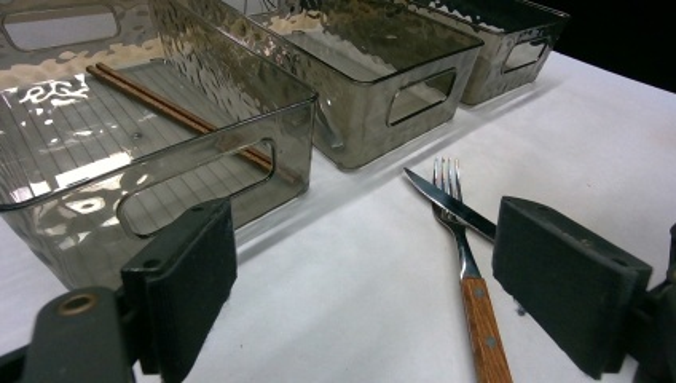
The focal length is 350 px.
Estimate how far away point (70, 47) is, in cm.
31.6
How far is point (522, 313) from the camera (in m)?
0.198
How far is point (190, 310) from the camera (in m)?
0.071
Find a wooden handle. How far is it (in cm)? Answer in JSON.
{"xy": [491, 367], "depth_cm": 16.3}
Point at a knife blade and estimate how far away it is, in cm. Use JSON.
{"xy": [447, 203], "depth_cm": 25.0}
